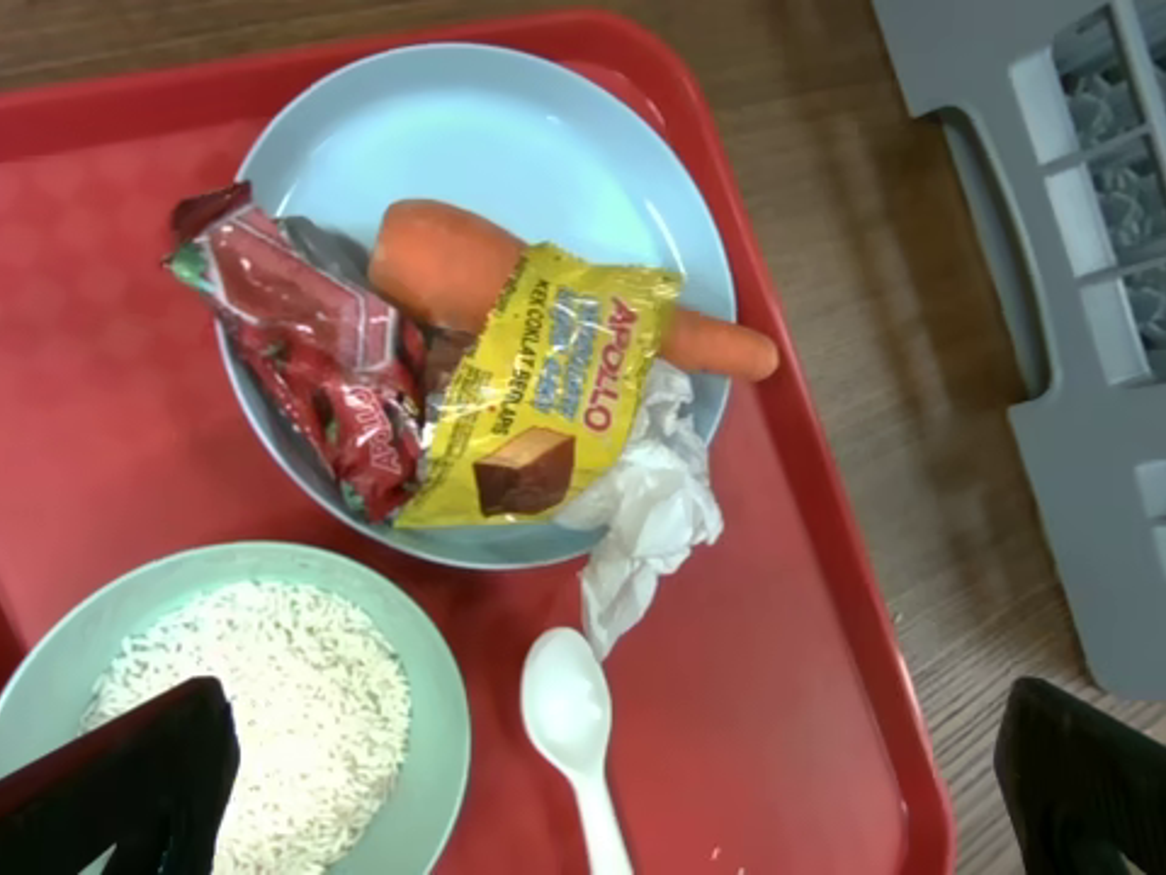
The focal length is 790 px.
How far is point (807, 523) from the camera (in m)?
0.34
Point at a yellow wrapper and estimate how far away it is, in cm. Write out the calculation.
Location: (542, 392)
Edge pixels: (457, 369), (627, 433)
Apparent size = sqrt((627 - 457)**2 + (433 - 369)**2) = 182 px
Physical size ~ 5.1 cm
Distance from the camera = focal length * physical size / apparent size = 790 * 5.1 / 182 = 22.1 cm
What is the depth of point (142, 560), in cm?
24.4
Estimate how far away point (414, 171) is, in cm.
28.4
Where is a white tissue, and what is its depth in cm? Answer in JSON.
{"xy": [647, 499], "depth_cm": 25.1}
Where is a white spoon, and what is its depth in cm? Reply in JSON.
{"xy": [564, 696], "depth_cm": 28.0}
